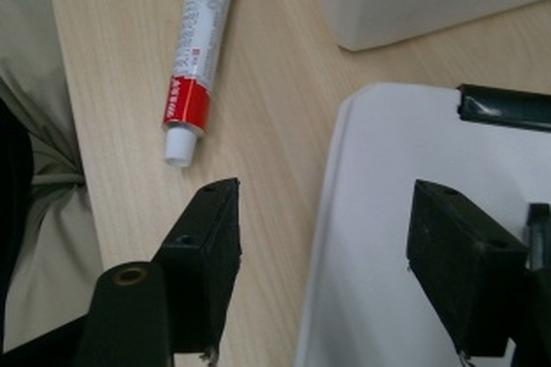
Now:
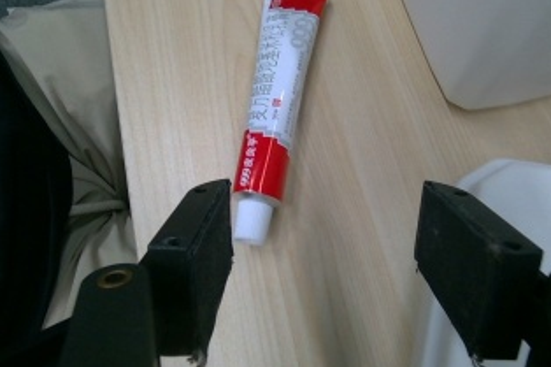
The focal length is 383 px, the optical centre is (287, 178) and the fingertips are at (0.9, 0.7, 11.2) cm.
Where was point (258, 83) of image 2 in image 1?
[181, 38]
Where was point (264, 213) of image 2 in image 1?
[189, 140]
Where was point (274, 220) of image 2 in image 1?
[199, 147]
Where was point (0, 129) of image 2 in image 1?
out of view
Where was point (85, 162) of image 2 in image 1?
[44, 139]
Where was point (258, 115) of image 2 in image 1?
[181, 63]
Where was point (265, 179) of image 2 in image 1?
[188, 111]
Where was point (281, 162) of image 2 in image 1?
[202, 99]
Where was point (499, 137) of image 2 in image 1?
[380, 72]
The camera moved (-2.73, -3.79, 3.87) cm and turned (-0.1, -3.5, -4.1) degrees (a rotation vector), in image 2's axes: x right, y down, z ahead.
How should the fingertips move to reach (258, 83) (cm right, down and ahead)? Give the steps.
Match in image 1: (181, 38)
Lens distortion: small
Without the rotation = (181, 38) rotated by (0.1, 3.5, 4.1) degrees = (216, 33)
Shift in y = 33 − 83 = -50 px
Pixels from centre = 33 − 178 = -145 px
Depth = (focal length × move down − pixels from centre × move ahead) / shift = (383 × (-3.79) − (-145) × 3.87) / (-50) = (-1451.57 − (-561.15)) / (-50) = -890.42 / (-50) = 17.8 cm
Right of the camera = (x − centre x) × depth / focal length = (258 − 287) × 17.8 / 383 = -1.3 cm
Down from the camera = (y − centre y) × depth / focal length = (83 − 178) × 17.8 / 383 = -4.4 cm
Offset = (right, down, depth) − fingertips = (-1.3, -4.4, 17.8) − (0.9, 0.7, 11.2) = (-2.2, -5.1, 6.6) cm
Would the fingertips close on that exact spot? no
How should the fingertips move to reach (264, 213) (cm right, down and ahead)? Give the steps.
Match in image 1: (189, 140)
Lens distortion: small
Without the rotation = (189, 140) rotated by (0.1, 3.5, 4.1) degrees = (216, 134)
Shift in y = 134 − 213 = -79 px
Pixels from centre = 134 − 178 = -44 px
Depth = (focal length × move down − pixels from centre × move ahead) / shift = (383 × (-3.79) − (-44) × 3.87) / (-79) = (-1451.57 − (-170.28)) / (-79) = -1281.29 / (-79) = 16.2 cm
Right of the camera = (x − centre x) × depth / focal length = (264 − 287) × 16.2 / 383 = -1.0 cm
Down from the camera = (y − centre y) × depth / focal length = (213 − 178) × 16.2 / 383 = 1.5 cm
Offset = (right, down, depth) − fingertips = (-1.0, 1.5, 16.2) − (0.9, 0.7, 11.2) = (-1.9, 0.8, 5.0) cm
Would the fingertips close on that exact spot? no
